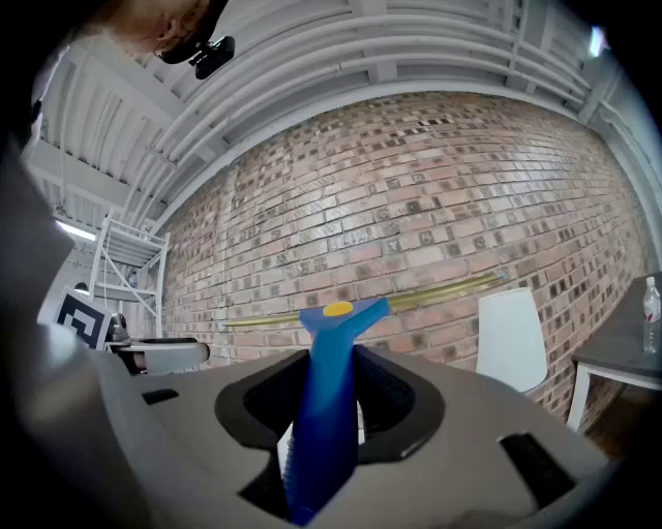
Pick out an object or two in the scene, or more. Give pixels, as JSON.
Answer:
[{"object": "blue handle", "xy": [328, 393]}]

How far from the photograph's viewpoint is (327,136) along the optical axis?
0.745 metres

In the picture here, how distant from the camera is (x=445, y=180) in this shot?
19.41 inches

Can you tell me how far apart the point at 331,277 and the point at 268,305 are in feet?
0.913

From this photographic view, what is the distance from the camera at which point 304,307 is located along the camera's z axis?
1.742ft

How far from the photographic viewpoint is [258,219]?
0.710 m

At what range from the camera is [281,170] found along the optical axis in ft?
2.496

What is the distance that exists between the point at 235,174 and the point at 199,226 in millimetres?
459

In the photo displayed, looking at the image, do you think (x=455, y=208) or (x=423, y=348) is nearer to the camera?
(x=423, y=348)

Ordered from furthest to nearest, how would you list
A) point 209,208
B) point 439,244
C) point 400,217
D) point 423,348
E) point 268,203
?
point 209,208, point 268,203, point 400,217, point 439,244, point 423,348

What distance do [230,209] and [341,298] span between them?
0.845m

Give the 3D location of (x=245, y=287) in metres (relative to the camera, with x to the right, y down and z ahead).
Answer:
(-0.382, 0.106, 0.632)

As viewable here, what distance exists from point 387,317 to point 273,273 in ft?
1.478

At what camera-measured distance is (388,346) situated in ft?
1.397

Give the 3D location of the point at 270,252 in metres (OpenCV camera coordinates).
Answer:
(-0.262, -0.047, 0.634)

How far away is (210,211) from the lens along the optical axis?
2.956ft

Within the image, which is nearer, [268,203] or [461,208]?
[461,208]

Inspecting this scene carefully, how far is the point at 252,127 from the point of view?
1.275 meters
